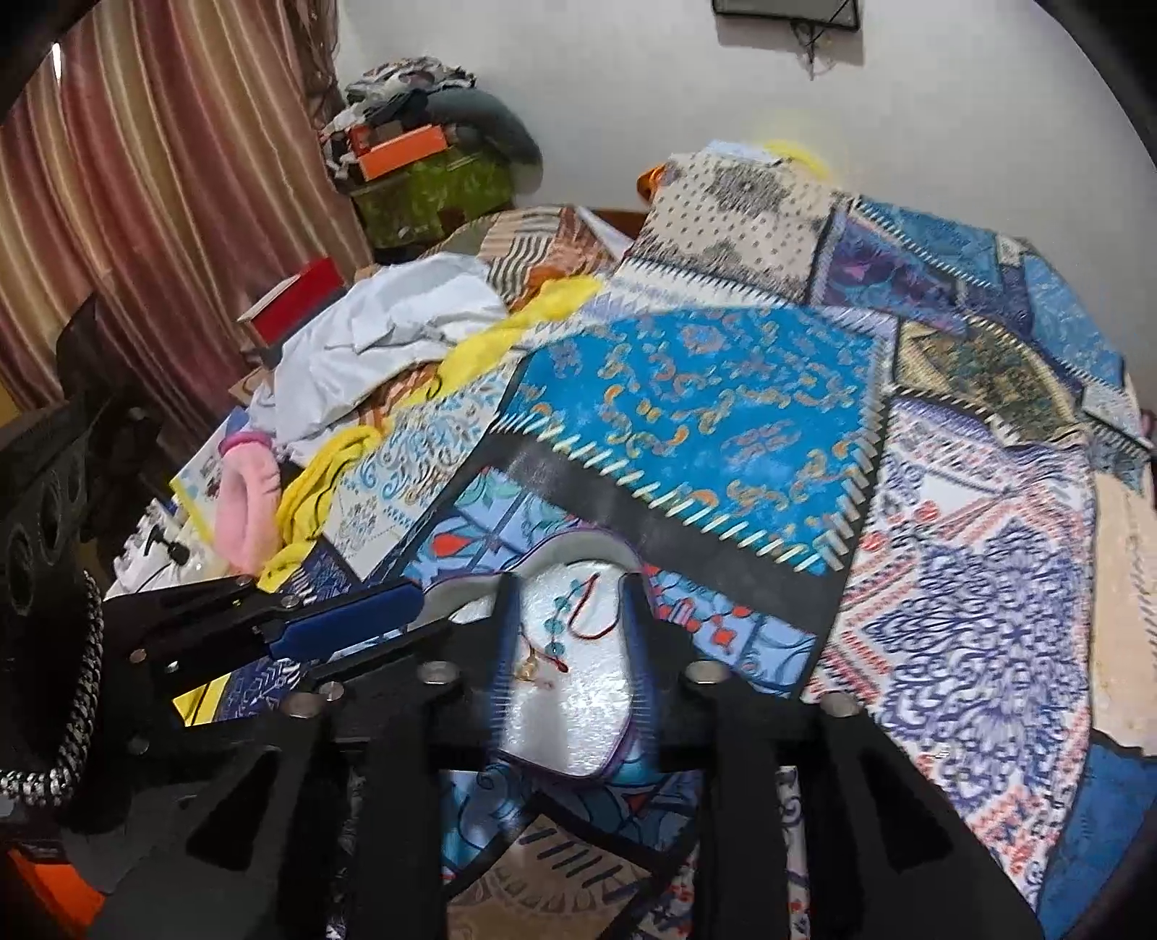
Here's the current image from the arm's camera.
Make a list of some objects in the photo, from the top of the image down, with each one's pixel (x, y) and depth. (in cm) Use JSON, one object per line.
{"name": "orange box", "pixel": [406, 149], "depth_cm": 105.0}
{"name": "yellow cloth", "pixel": [793, 152], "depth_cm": 91.6}
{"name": "white cloth", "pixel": [752, 152], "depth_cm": 49.7}
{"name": "red box", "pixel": [300, 296], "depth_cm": 90.7}
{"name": "yellow cloth", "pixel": [557, 300], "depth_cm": 50.0}
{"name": "white cloth", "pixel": [396, 319], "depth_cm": 66.1}
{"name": "yellow cloth", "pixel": [303, 510], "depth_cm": 48.8}
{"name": "pink plush headband", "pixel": [246, 536], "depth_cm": 48.6}

